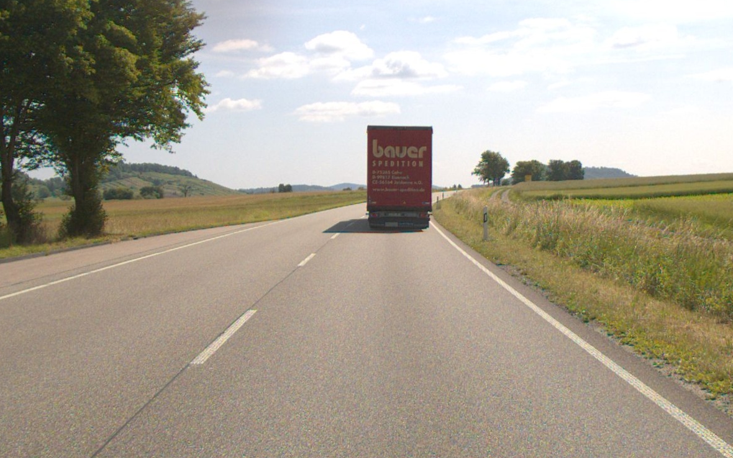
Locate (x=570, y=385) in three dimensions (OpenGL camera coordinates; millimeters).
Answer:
(1662, -1216, -8160)

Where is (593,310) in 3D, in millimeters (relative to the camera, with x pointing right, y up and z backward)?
(3005, -1033, -13216)

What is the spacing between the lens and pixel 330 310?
1316 cm

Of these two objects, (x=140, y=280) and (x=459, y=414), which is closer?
(x=459, y=414)

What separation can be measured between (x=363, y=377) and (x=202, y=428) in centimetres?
216

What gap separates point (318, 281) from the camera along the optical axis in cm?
1733

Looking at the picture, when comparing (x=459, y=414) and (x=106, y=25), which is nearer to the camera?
(x=459, y=414)

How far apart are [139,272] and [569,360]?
11.7m

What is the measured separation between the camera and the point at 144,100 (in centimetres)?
3708

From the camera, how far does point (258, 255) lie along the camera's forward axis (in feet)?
82.2

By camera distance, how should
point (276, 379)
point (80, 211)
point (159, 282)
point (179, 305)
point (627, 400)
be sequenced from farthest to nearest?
point (80, 211) > point (159, 282) > point (179, 305) > point (276, 379) > point (627, 400)

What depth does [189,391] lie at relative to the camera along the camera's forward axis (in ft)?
25.5

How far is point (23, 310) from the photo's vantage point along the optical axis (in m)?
13.4

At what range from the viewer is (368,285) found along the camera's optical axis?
54.6 feet

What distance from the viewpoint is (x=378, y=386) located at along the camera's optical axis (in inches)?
312

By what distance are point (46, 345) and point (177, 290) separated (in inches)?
223

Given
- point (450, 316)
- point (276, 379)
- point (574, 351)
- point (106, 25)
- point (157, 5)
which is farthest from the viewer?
point (157, 5)

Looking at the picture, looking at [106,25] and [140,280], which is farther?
[106,25]

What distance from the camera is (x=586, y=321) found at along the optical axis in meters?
12.4

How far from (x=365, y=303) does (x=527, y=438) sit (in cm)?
776

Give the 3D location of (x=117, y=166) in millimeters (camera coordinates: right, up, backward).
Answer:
(-10019, 2441, -40739)

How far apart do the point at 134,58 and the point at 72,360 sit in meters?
21.8

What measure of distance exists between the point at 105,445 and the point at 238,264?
15008mm
